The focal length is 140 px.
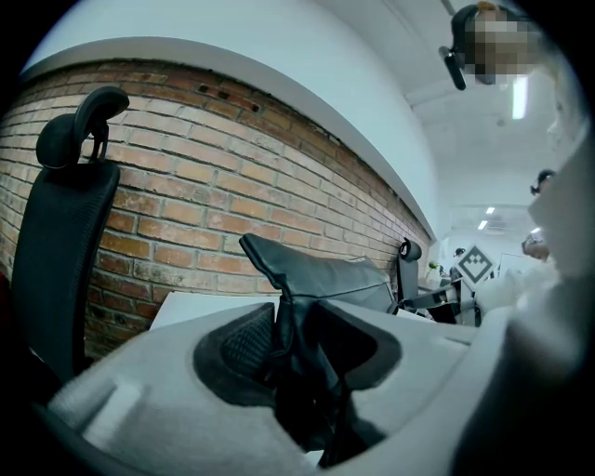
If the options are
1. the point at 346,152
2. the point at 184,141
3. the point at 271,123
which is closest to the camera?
the point at 184,141

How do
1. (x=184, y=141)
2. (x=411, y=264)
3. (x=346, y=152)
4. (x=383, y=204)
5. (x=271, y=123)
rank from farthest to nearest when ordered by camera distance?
(x=411, y=264) → (x=383, y=204) → (x=346, y=152) → (x=271, y=123) → (x=184, y=141)

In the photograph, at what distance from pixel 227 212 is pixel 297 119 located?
44.8cm

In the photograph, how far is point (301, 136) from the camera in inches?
18.64

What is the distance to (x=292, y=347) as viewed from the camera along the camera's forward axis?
0.291ft

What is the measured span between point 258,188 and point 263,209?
6.8cm

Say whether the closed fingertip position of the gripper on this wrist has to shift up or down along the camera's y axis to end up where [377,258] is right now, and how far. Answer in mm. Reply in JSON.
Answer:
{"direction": "down", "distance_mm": 94}

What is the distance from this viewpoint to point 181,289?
311 millimetres

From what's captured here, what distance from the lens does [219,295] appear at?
1.208ft

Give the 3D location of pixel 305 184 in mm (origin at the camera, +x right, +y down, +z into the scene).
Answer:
(30, -191, 499)

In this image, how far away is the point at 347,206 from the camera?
0.628m

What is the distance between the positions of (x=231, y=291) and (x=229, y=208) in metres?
0.246

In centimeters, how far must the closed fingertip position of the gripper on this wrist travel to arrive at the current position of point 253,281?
35.5

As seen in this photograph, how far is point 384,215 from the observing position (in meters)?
0.837

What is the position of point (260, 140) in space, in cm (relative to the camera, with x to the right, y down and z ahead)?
(-11.8, -31.0, 39.7)

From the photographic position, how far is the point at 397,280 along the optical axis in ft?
2.675

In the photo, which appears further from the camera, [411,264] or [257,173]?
[411,264]

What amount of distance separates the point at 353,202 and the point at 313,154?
29.9 centimetres

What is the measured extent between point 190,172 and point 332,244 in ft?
1.845

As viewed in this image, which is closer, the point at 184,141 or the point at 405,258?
the point at 184,141

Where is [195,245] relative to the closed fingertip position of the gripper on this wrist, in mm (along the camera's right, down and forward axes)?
(-281, -27, 220)

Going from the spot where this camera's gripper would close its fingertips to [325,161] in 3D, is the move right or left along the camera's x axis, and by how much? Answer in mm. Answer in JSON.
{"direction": "right", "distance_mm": 112}

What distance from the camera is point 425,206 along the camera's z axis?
41.26 inches

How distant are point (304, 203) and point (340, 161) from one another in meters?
0.297

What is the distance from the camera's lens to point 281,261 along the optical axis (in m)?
0.102

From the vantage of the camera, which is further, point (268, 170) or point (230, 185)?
point (268, 170)

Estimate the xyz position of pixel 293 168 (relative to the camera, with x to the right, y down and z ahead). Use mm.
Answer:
(-14, -238, 467)
